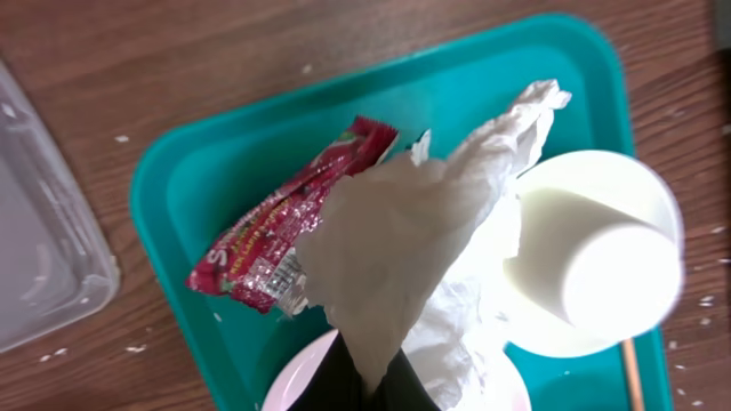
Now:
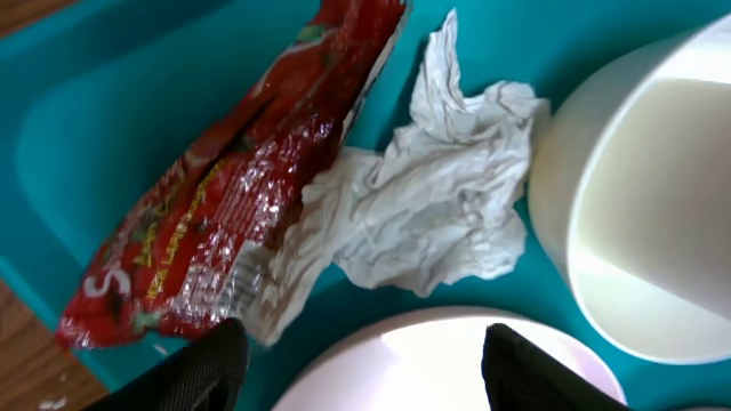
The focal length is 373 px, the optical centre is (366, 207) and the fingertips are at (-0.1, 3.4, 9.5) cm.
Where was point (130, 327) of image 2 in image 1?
[219, 287]
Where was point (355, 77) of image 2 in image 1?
[368, 164]
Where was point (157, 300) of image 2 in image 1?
[235, 275]
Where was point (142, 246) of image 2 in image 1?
[237, 239]
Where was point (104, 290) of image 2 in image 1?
[214, 260]
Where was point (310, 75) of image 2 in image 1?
[345, 160]
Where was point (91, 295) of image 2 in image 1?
[209, 261]
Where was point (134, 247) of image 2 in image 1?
[235, 238]
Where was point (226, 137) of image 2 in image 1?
[296, 186]
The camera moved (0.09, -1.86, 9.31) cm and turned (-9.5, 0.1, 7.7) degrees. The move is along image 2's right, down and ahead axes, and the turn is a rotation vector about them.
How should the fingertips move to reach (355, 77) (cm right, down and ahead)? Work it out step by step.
Same point in image 1: (368, 164)
Lens distortion: small, but the point shifts too little to triangulate reliably
Depth by eye ~ 11.3 cm
Right of the camera = (x - centre x) * depth / focal length = (355 - 366) * 11.3 / 373 = -0.3 cm
Down from the camera = (y - centre y) * depth / focal length = (77 - 207) * 11.3 / 373 = -3.9 cm
Offset = (right, down, depth) - fingertips = (-0.3, -3.9, 11.3) - (-0.1, 3.4, 9.5) = (-0.2, -7.3, 1.8) cm
Would closing now pinch that exact spot? no
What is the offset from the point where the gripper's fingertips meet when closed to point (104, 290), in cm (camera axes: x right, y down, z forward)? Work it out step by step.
Same point in image 1: (214, 260)
Lens distortion: small
Corrected for the turn = (214, 260) rotated by (9.5, -0.1, -7.7) degrees = (220, 218)
Disparity in x = 220 - 104 = 116 px
Pixels from centre = 220 - 366 = -146 px
Depth = (focal length * move right - pixels from centre * move ahead) / disparity = (373 * 0.09 - (-146) * 9.31) / 116 = (33.57 - (-1359.26)) / 116 = 1392.83 / 116 = 12.0 cm
Right of the camera ~ -8.6 cm
Down from the camera ~ 2.7 cm
Offset = (right, down, depth) - fingertips = (-8.6, 2.7, 12.0) - (-0.1, 3.4, 9.5) = (-8.5, -0.7, 2.5) cm
Would closing now pinch that exact spot? no
